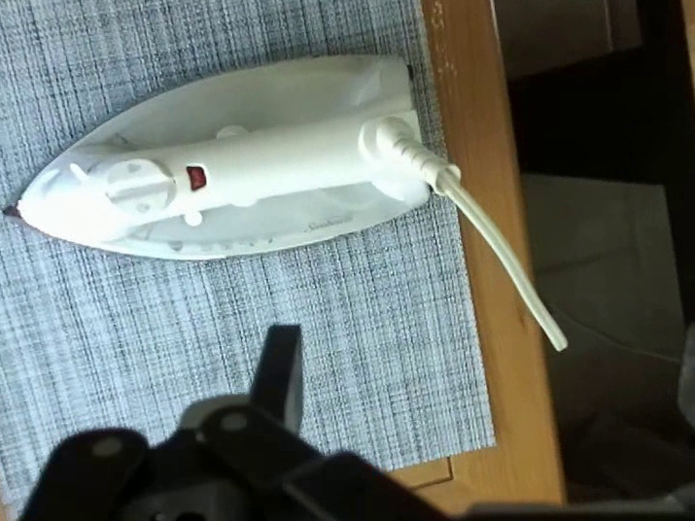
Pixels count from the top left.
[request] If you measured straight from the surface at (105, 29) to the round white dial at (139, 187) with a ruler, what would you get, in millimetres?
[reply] 155 mm.
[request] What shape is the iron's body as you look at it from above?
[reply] It is a long teardrop shape that narrows to a point at one end.
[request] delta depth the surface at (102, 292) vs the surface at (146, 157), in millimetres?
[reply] 110 mm.
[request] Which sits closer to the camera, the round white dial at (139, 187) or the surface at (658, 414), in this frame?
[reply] The round white dial at (139, 187).
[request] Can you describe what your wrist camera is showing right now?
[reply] A white clothes iron lies on a blue-grey woven mat on a wooden table. Its cord hangs out past the table's edge, with a dim floor beyond it. Dark gripper parts are visible at the bottom of the view.
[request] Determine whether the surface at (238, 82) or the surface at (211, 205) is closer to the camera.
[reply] The surface at (211, 205).
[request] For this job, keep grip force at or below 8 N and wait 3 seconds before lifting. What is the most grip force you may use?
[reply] 8 N
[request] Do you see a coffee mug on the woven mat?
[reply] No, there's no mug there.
